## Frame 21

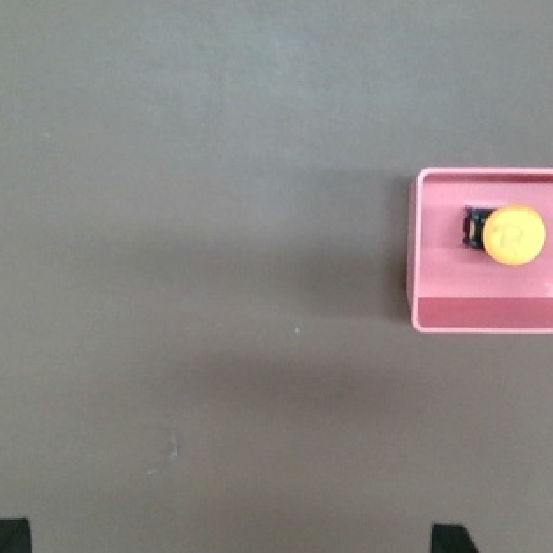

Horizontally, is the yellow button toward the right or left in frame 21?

right

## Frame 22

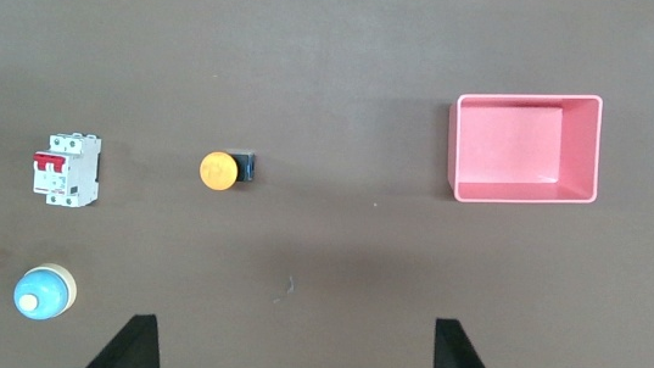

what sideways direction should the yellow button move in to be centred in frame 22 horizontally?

right

